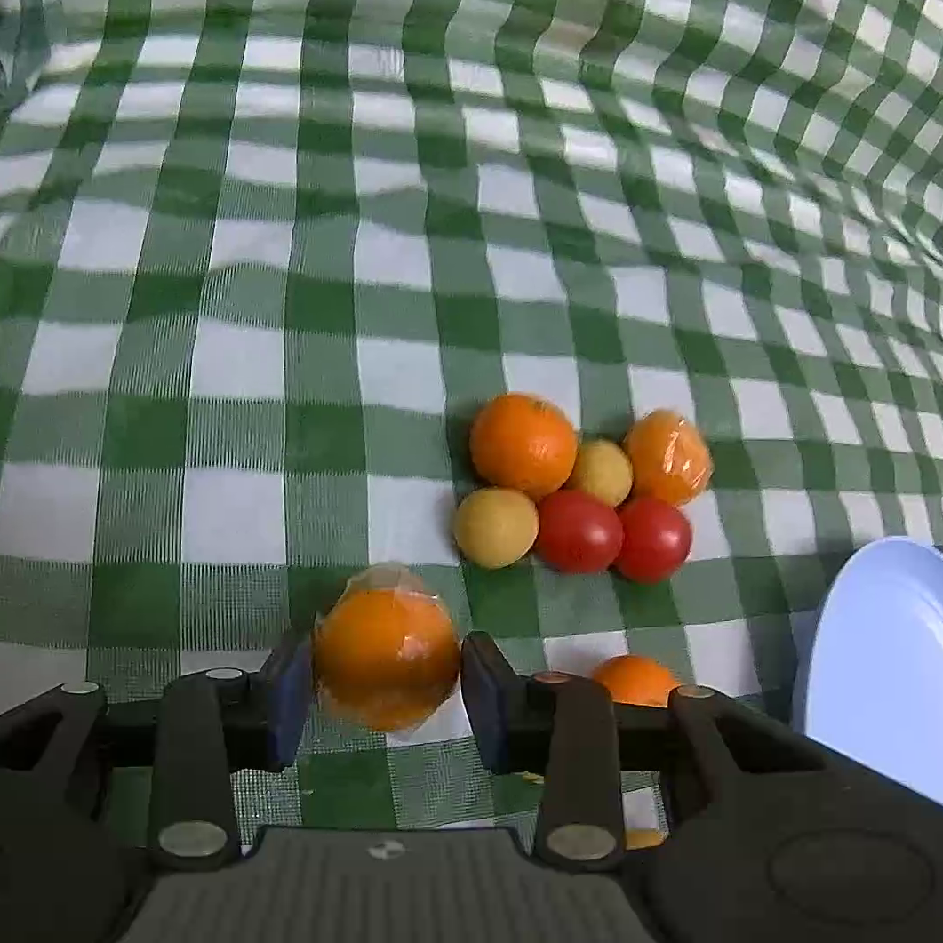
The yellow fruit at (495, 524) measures 29mm across.
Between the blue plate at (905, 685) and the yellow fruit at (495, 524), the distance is 245mm.
